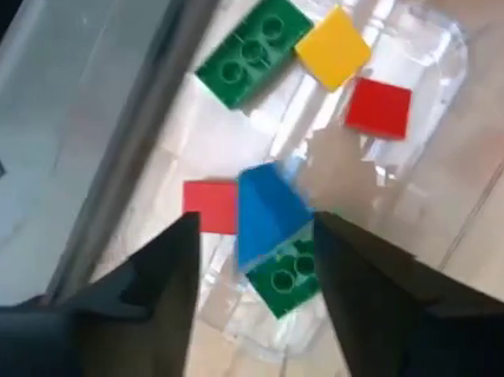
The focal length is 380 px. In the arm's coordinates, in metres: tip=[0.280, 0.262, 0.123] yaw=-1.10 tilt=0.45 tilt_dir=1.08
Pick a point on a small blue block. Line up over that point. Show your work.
Small blue block: at (263, 215)
Where the gripper would land: (293, 207)
Gap right in the image ≈ -0.015 m
Gap up in the image ≈ -0.003 m
Image right, in the arm's axes = (cos(yaw), sin(yaw)) = (cos(-1.10), sin(-1.10)) = (0.454, -0.891)
Image up, in the arm's axes = (-sin(yaw), cos(yaw)) = (0.891, 0.454)
Move = gap right × image right + gap up × image up = -0.015 × (0.454, -0.891) + (-0.003) × (0.891, 0.454) = (-0.009, 0.012) m
Target = tip + move = (0.280, 0.262) + (-0.009, 0.012) = (0.271, 0.274) m
Length of the move = √((-0.009)² + 0.012²) = 0.015 m
Lined up to begin with (within 0.02 m)? 0.015 < 0.02, so yes
